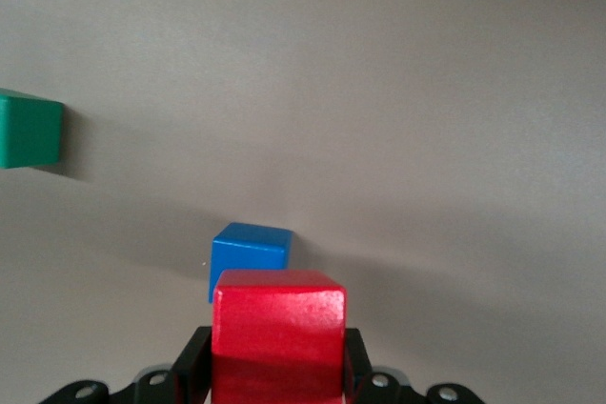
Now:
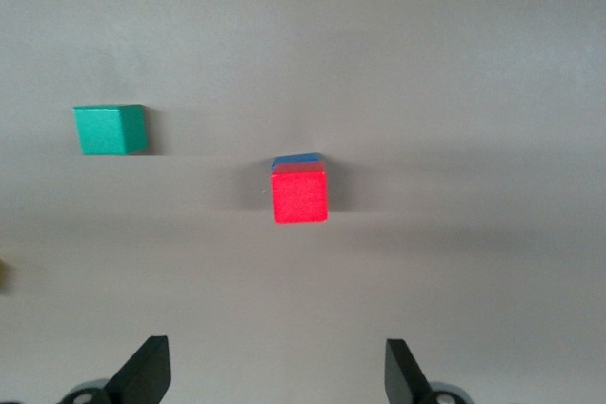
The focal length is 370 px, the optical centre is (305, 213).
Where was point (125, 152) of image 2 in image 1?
[5, 162]
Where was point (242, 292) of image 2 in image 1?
hidden
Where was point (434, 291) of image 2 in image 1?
out of view
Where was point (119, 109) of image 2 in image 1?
[12, 100]
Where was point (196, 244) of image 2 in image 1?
[94, 308]
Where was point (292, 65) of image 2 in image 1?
[281, 102]
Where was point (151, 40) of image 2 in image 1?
[97, 20]
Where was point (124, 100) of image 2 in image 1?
[37, 91]
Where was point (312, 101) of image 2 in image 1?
[297, 157]
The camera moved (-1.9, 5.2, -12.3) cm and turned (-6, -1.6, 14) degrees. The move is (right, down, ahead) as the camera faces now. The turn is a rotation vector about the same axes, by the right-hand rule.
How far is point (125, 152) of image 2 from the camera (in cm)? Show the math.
Same point in image 1: (5, 162)
Lens distortion: small
Corrected for the turn = (5, 162) rotated by (6, 1.6, -14) degrees = (11, 196)
Shift in x = 11 − 125 = -114 px
Pixels from centre = 11 − 305 = -294 px
Depth = (focal length × move right − pixels from centre × move ahead) ÷ shift = (370 × (-1.9) − (-294) × (-12.3)) ÷ (-114) = (-703 − 3616.2) ÷ (-114) = -4319.2 ÷ (-114) = 37.9 cm
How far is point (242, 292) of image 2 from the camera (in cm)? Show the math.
Same point in image 1: hidden, so can't triangulate
Depth ≈ 47.4 cm
